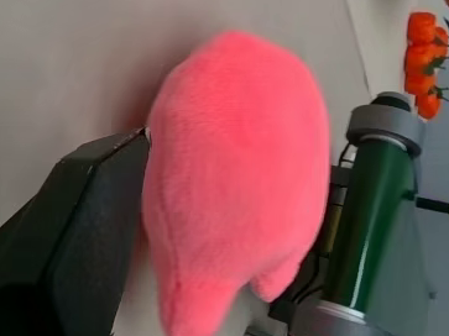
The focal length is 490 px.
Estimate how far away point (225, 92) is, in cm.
13.9
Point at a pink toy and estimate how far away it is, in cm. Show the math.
Pixel: (235, 184)
Edges: (235, 32), (235, 294)
Apparent span = 294 - 32 = 262 px
True span ~ 7.9 cm
Distance from the camera = focal length * true span / apparent span = 490 * 7.9 / 262 = 14.8 cm
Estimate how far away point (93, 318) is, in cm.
7.2
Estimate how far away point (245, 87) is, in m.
0.143
